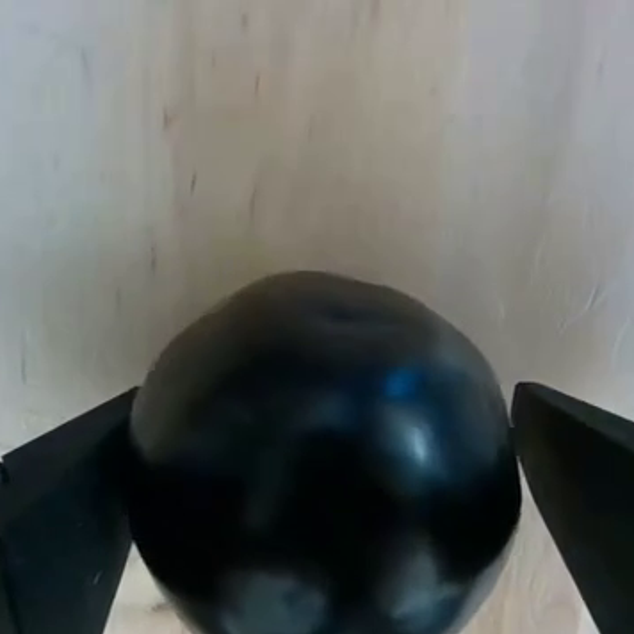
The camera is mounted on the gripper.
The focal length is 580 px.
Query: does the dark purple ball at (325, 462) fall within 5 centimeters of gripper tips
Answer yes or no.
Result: yes
